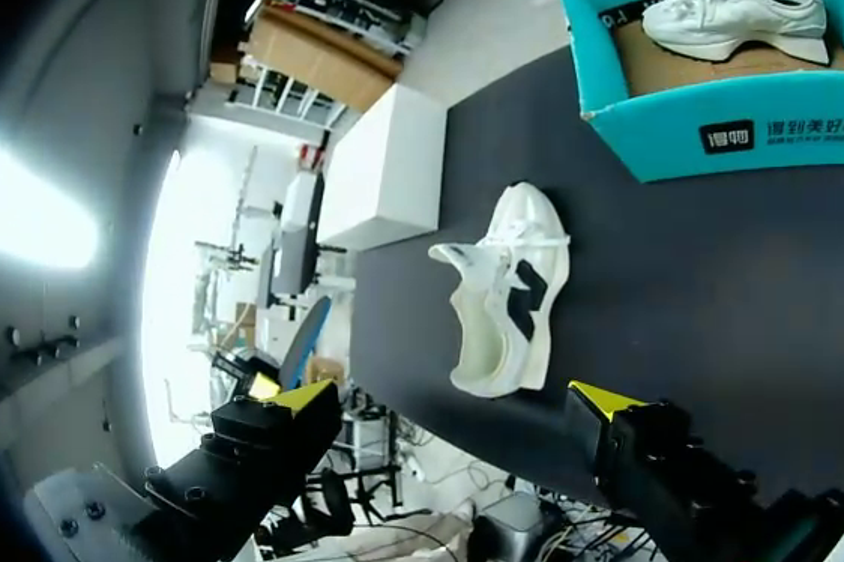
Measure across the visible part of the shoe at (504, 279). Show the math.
Real span ≈ 24.1 cm
Edge pixels: (493, 213), (523, 388)
Span in pixels = √((523 - 493)² + (388 - 213)²) = 178 px
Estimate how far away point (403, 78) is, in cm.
280.5
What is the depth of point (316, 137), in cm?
443.9
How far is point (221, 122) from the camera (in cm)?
345.5
